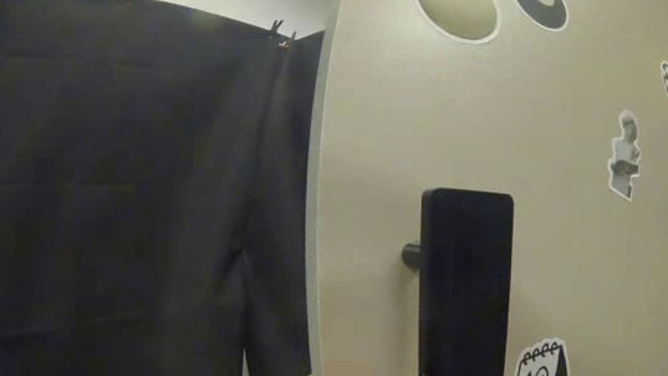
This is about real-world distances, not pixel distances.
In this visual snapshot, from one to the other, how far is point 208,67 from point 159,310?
67.7cm

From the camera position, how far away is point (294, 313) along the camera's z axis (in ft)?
2.877

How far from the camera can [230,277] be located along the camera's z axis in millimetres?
962

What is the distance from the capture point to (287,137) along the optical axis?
1.021 metres

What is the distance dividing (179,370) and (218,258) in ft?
1.031

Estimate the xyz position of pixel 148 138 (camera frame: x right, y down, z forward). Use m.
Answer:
(-0.448, -0.157, 0.900)

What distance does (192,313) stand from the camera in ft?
2.900

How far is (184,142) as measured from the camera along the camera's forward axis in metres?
0.951

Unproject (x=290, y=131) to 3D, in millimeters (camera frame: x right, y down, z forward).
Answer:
(-115, -165, 1025)

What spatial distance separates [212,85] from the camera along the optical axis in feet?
3.321

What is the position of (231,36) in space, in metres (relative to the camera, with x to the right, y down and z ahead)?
(-0.314, -0.493, 1.054)

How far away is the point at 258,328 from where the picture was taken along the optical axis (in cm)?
91.8

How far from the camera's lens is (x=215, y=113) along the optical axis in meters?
1.009

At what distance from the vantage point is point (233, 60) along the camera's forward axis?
3.457 ft
